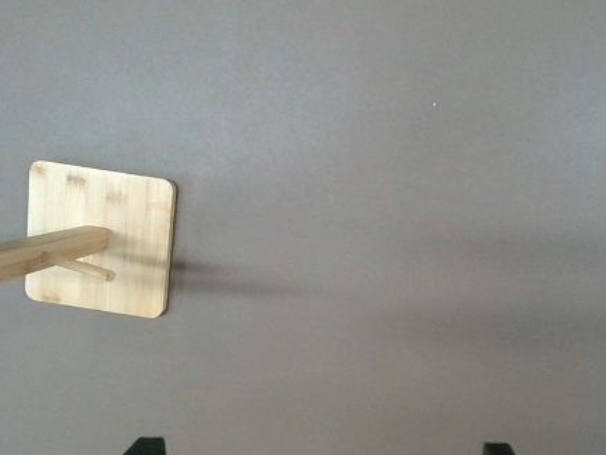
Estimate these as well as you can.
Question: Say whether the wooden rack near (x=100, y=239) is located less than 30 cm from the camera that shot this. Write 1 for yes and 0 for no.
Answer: 0

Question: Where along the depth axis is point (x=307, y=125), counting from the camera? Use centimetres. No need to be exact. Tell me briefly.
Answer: It's about 60 cm away.

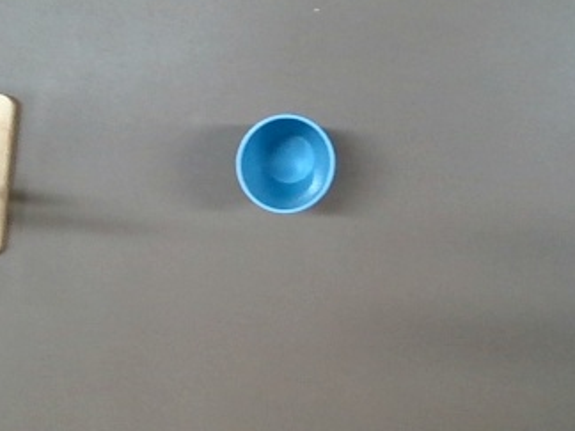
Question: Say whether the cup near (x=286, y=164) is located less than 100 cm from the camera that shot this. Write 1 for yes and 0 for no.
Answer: 1

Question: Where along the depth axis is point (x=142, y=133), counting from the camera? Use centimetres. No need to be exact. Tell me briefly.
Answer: It's about 66 cm away.

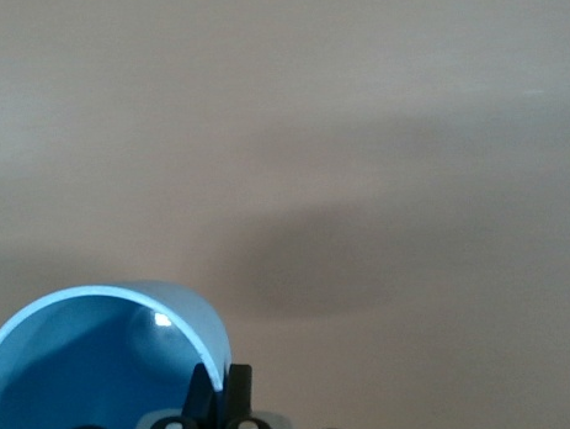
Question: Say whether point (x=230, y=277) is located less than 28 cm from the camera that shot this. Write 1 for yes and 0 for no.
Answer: 0

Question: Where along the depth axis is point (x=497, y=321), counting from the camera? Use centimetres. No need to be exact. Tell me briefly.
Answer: It's about 39 cm away.

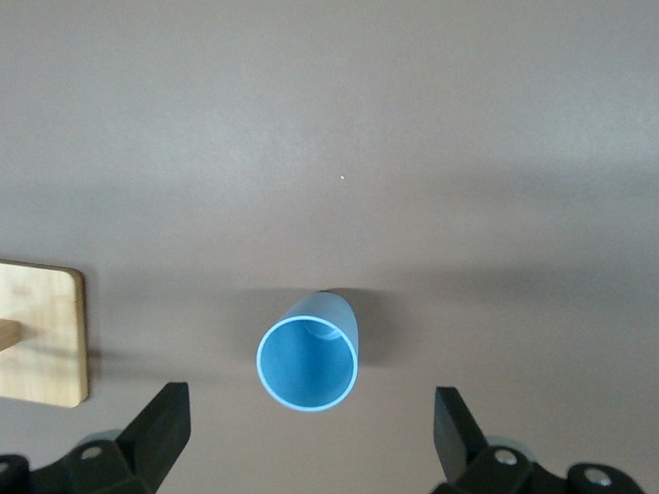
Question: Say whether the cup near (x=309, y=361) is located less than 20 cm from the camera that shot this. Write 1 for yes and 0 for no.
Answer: 0

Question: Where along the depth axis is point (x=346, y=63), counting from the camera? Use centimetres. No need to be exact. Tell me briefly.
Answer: It's about 37 cm away.

